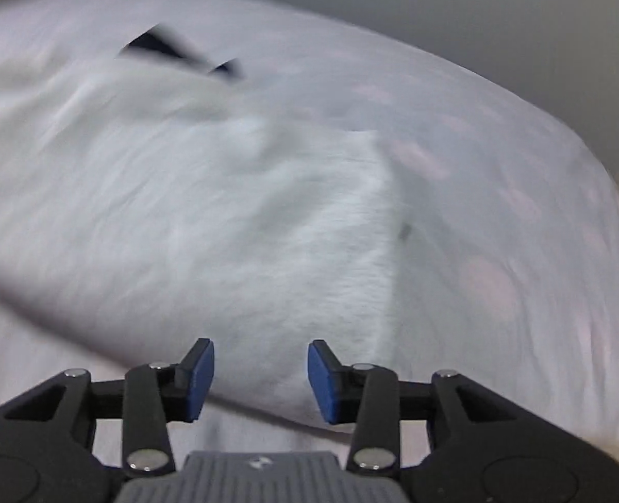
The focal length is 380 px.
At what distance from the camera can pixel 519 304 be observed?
0.32m

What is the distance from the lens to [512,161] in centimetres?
52.5

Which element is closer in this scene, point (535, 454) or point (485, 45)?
point (535, 454)

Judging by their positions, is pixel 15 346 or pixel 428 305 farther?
pixel 428 305

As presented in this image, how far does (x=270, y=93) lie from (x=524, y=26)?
5.064ft

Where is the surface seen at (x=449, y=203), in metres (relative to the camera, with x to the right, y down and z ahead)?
(0.150, -0.051, 0.393)

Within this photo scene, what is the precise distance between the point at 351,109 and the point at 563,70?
1600 mm

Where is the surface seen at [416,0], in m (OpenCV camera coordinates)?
(0.480, -1.060, 1.353)

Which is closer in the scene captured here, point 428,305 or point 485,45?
point 428,305

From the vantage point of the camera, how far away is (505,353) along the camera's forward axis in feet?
0.90

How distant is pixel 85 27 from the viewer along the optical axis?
21.34 inches

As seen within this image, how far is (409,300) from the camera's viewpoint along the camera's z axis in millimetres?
288

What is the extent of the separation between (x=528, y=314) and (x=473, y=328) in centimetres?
7.5

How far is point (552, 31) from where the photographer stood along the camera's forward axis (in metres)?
1.28

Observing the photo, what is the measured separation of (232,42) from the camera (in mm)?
579

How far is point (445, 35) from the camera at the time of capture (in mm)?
1427

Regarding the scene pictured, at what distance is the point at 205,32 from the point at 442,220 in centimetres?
52.4
